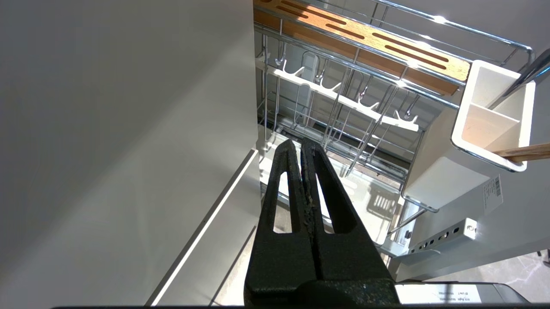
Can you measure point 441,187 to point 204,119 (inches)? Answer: The distance is about 13.3in.
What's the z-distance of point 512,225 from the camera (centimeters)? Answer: Approximately 38.6cm.
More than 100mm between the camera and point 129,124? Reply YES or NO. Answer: YES
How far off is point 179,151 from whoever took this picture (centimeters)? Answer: Somewhere near 29.5cm.
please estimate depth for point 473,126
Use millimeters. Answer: Estimated at 355mm.
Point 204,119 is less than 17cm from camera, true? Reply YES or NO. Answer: NO
